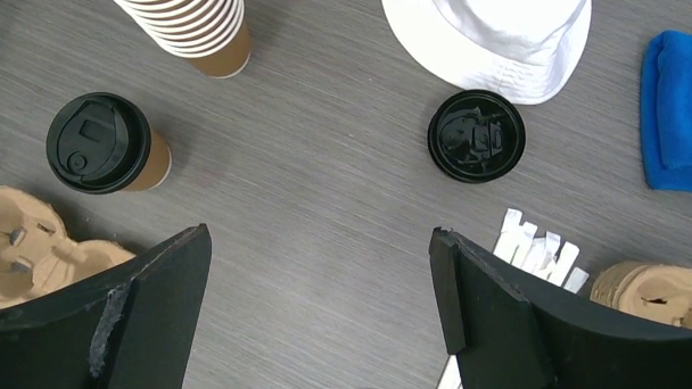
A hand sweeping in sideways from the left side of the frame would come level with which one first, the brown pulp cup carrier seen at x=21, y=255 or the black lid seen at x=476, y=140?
The brown pulp cup carrier.
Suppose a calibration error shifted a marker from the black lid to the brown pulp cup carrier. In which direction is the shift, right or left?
Left.
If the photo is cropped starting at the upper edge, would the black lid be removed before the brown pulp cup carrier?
Yes.
